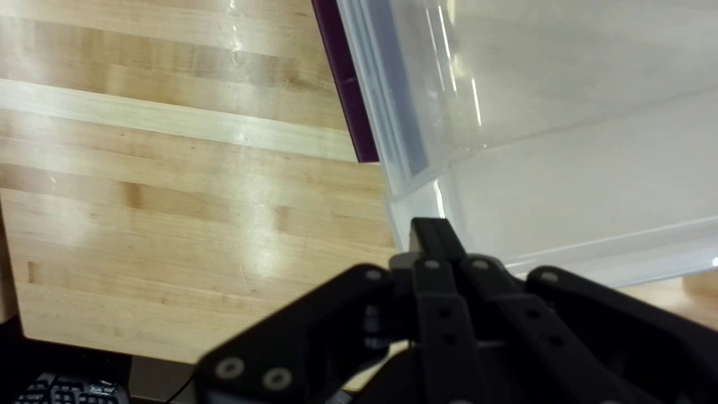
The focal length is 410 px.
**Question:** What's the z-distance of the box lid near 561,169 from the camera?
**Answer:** ~35.8 cm

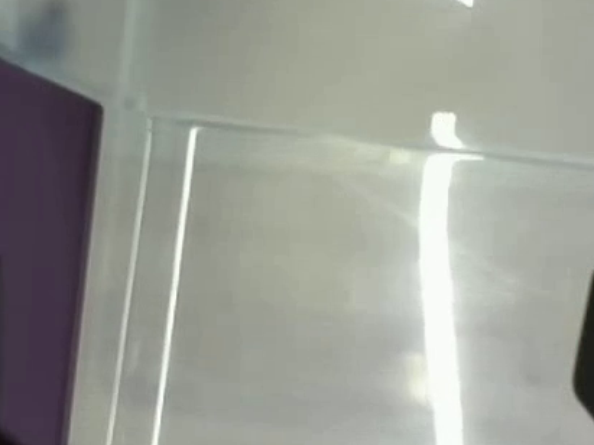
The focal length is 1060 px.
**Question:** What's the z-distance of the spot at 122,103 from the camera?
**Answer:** ~20.2 cm

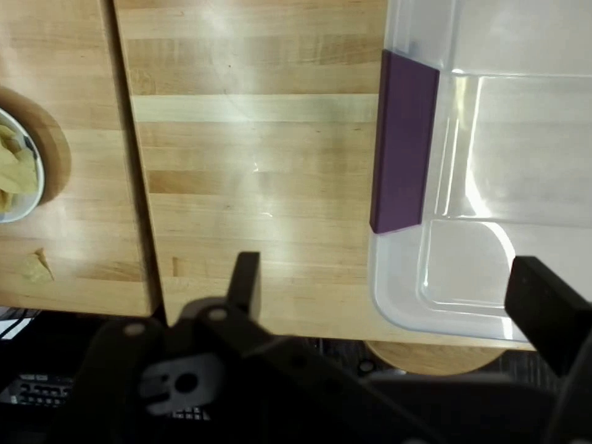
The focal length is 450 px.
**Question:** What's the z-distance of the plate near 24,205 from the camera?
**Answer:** ~50.6 cm

